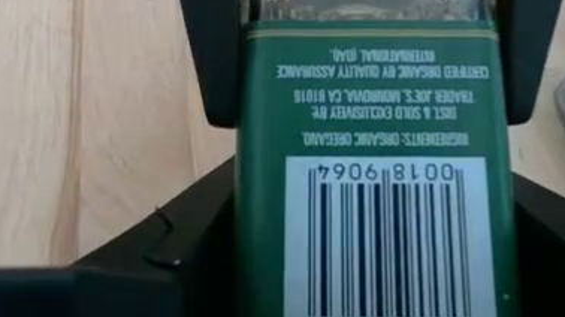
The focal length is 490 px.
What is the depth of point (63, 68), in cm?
22.6
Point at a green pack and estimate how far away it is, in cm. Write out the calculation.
Pixel: (378, 237)
Edge pixels: (237, 160), (506, 157)
Span in the image = √((506 - 237)² + (160 - 157)²) = 269 px
Physical span ≈ 3.9 cm
Depth = focal length · physical span / span in the image = 490 · 3.9 / 269 = 7.1 cm
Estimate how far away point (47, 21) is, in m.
0.24
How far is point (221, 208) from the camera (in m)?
0.08
